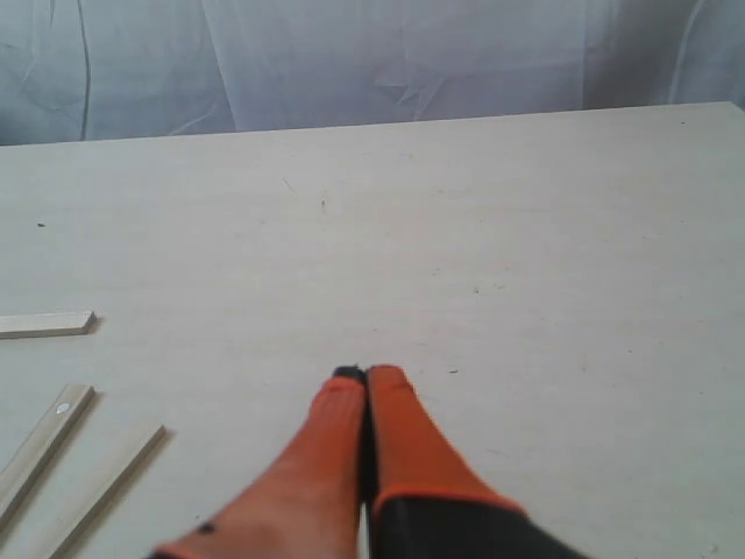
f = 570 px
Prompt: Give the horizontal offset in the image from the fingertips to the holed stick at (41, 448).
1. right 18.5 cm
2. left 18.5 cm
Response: 2

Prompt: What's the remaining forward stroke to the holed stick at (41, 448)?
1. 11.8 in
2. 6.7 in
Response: 2

